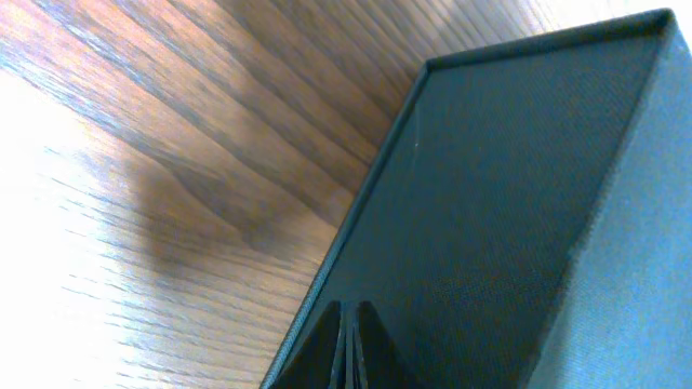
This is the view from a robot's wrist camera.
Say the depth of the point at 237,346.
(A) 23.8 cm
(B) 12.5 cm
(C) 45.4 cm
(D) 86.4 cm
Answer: B
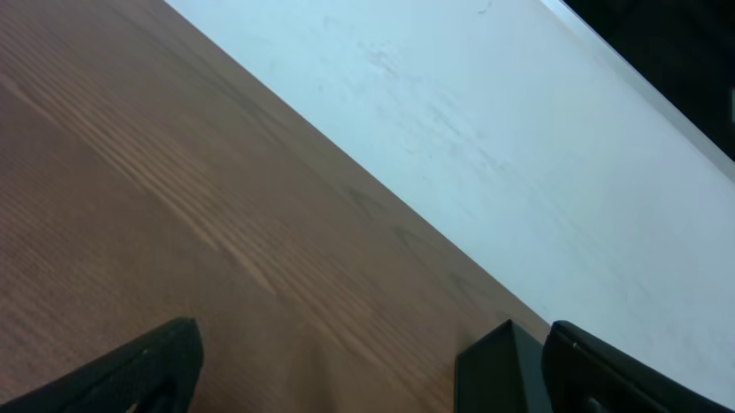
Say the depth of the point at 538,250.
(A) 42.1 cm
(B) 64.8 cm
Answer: B
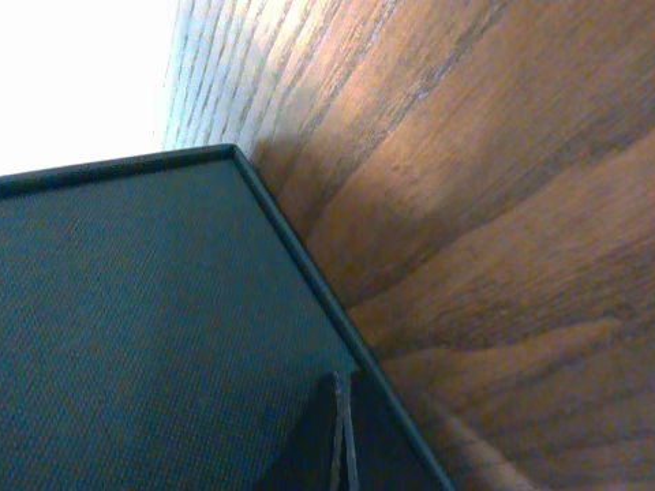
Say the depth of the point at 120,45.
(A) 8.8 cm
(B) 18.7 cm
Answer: B
